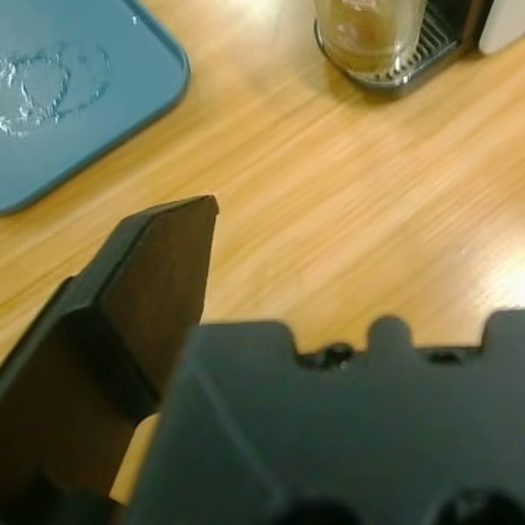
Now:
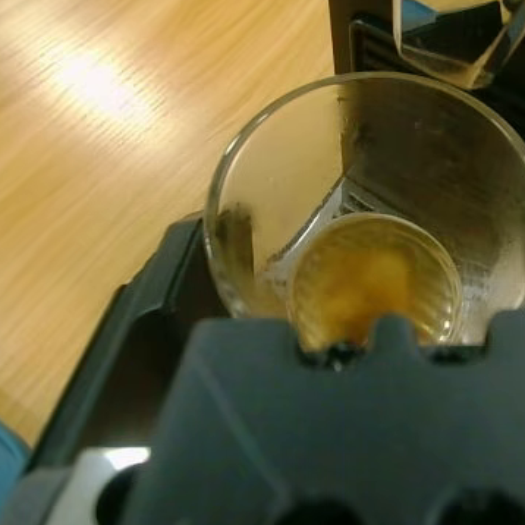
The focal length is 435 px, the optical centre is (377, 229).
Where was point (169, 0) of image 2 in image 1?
out of view
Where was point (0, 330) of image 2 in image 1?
[179, 5]
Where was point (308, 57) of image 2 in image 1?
out of view
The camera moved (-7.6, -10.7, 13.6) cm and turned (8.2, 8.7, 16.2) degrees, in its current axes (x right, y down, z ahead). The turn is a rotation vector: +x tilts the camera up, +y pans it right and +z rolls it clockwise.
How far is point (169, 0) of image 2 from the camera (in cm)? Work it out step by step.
In image 1: out of view, so can't triangulate
Estimated depth ≈ 26.5 cm
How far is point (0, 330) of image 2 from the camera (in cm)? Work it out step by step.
In image 1: (179, 5)
Lens distortion: small
With the camera's turn undone = (179, 5) rotated by (-8.2, -8.7, -16.2) degrees = (57, 136)
Parallax in y = 136 - 330 = -194 px
Pixels from centre = 136 - 229 = -93 px
Depth = (focal length · move down - pixels from centre · move ahead) / parallax = (435 · (-10.7) - (-93) · 13.6) / (-194) = (-4654.5 - (-1264.8)) / (-194) = -3389.7 / (-194) = 17.5 cm
